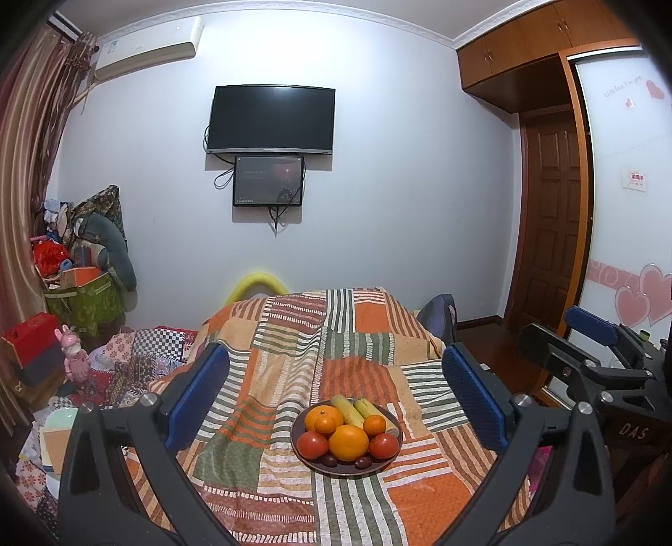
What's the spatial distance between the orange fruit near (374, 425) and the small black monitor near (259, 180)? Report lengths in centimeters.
131.4

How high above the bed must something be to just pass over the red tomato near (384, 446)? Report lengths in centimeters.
4.9

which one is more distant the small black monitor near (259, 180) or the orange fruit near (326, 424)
small black monitor

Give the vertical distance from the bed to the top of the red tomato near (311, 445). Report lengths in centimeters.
4.7

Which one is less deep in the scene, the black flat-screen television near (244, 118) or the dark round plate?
dark round plate

